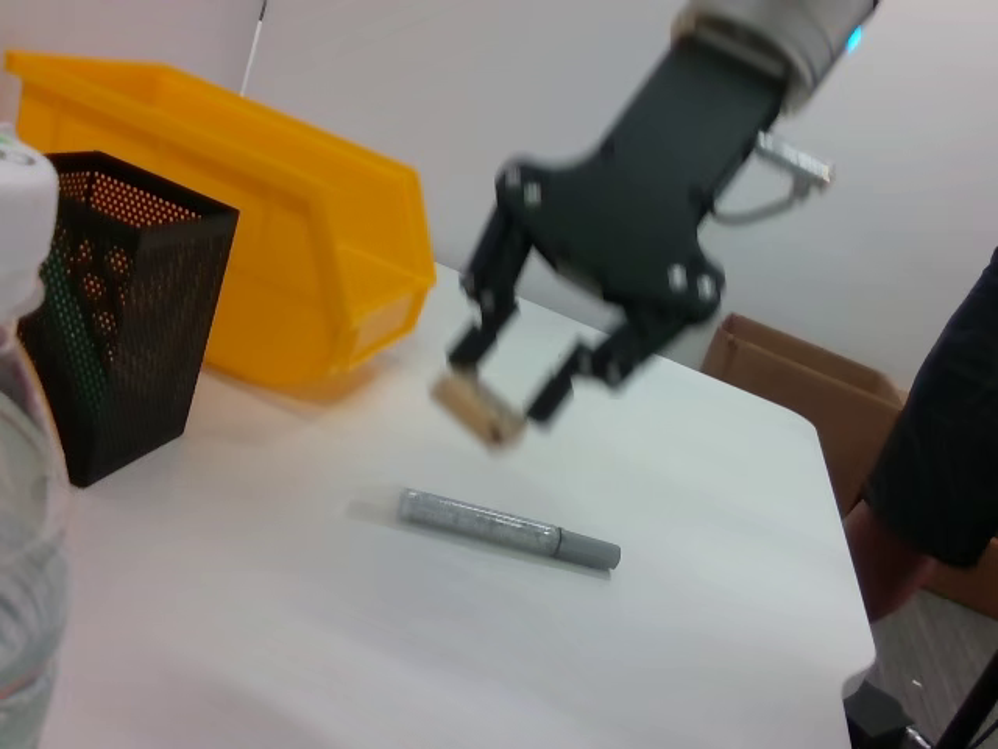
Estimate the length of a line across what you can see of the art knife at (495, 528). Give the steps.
Real size ~ 10.8 cm
Edges: (398, 502), (620, 561)
Size in pixels = sqrt((620 - 398)**2 + (561 - 502)**2) = 230 px
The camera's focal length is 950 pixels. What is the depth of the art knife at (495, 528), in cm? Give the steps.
Depth = focal length * real size / size in pixels = 950 * 10.8 / 230 = 44.6 cm
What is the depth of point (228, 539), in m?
0.375
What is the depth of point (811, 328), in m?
2.553
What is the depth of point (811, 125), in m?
2.394
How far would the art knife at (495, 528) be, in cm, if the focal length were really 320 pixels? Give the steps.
Depth = focal length * real size / size in pixels = 320 * 10.8 / 230 = 15.0 cm
